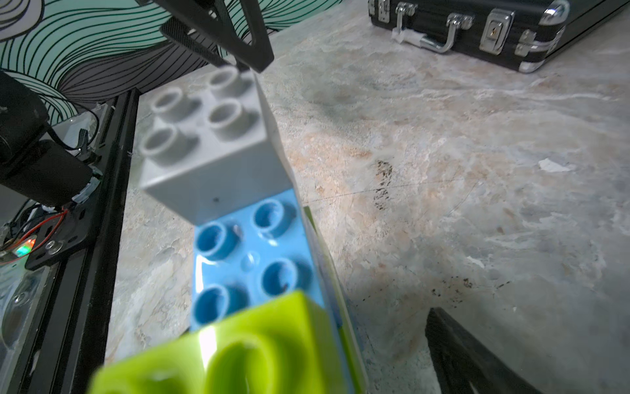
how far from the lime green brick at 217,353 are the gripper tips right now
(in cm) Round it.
7
